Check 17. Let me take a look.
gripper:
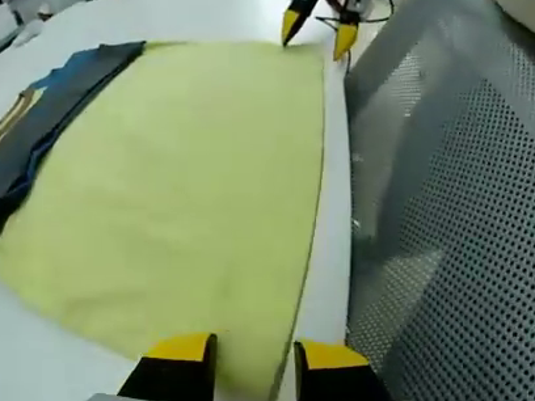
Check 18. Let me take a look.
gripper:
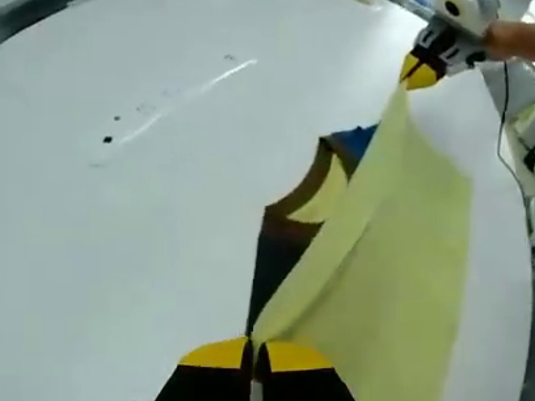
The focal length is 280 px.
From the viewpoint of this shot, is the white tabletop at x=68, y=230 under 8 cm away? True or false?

False.

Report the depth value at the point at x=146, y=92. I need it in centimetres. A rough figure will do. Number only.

30

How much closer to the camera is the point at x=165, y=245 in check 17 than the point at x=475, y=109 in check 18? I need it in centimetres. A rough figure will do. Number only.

40

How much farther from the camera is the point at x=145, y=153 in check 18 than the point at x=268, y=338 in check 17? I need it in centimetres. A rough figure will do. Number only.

12

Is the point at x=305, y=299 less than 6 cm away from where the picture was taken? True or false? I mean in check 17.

False.

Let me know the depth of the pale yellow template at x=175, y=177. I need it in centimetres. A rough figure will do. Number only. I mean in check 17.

19

